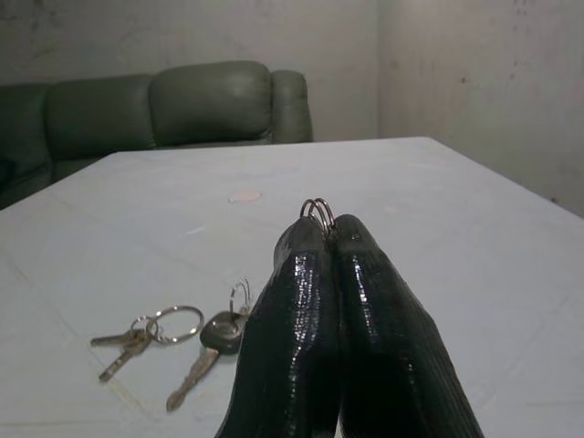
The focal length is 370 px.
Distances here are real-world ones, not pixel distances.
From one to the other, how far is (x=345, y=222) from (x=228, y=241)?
0.321m

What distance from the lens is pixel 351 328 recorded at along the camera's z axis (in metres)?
0.063

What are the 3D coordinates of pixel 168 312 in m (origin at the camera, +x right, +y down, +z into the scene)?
(-0.095, 0.075, 0.287)

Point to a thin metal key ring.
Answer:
[318, 210]

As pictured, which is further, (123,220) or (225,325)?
(123,220)

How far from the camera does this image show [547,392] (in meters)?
0.200

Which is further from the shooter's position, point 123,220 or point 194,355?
point 123,220

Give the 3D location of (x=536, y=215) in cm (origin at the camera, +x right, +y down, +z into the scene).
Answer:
(27.7, 0.0, 41.3)

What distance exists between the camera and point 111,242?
1.372 ft

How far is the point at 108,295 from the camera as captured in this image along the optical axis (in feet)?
1.037

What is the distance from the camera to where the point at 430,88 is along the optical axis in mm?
1012

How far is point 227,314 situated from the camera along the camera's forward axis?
0.262 m

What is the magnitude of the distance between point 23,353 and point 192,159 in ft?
2.070

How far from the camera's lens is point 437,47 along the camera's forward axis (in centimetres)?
94.4

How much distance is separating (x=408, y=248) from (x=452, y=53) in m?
0.721

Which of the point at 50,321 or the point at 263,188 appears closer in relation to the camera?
the point at 50,321

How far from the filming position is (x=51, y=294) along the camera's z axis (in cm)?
32.4

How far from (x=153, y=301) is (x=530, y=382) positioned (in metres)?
0.266
